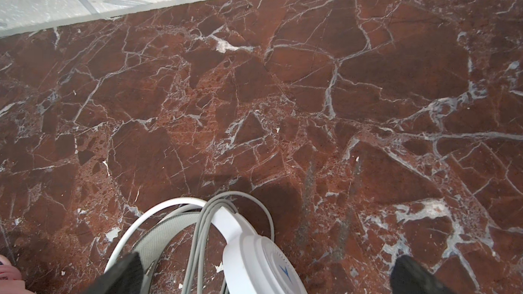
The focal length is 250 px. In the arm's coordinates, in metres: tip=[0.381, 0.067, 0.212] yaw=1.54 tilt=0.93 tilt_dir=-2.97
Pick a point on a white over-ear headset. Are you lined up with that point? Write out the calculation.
White over-ear headset: at (263, 287)
Where the gripper would land if lowered straight down: (309, 253)
Offset right in the picture ≈ -0.026 m
Offset up in the picture ≈ -0.019 m
Picture right, in the arm's axes = (cos(yaw), sin(yaw)) = (cos(1.54), sin(1.54)) = (0.031, 1.000)
Picture up, in the arm's axes = (-sin(yaw), cos(yaw)) = (-1.000, 0.031)
Move = offset right × picture right + offset up × picture up = -0.026 × (0.031, 1.000) + (-0.019) × (-1.000, 0.031) = (0.018, -0.027) m
Target = tip + move = (0.381, 0.067) + (0.018, -0.027) = (0.399, 0.040) m
Length of the move = √(0.018² + (-0.027)²) = 0.032 m
Lined up (within 0.02 m)? 0.032 ≥ 0.02, so no
